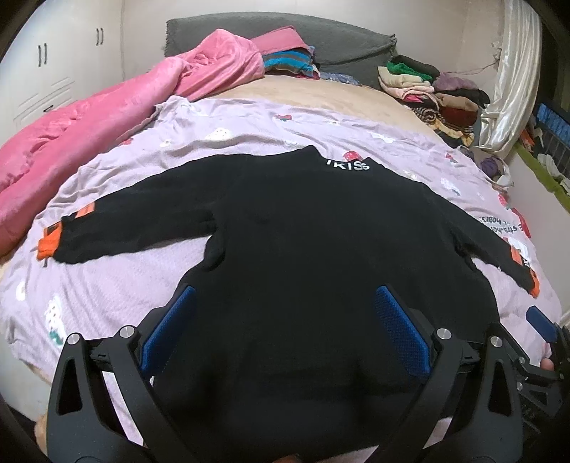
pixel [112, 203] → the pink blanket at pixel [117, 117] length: 0.329 m
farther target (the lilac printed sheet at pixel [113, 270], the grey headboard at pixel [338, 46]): The grey headboard
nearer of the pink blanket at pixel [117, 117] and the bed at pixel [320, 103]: The pink blanket
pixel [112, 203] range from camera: 0.270 m
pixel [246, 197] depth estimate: 0.293 m
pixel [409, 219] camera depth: 0.312 m
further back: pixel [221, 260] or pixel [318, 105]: Pixel [318, 105]
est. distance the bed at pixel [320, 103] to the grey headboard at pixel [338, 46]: 1.279 m
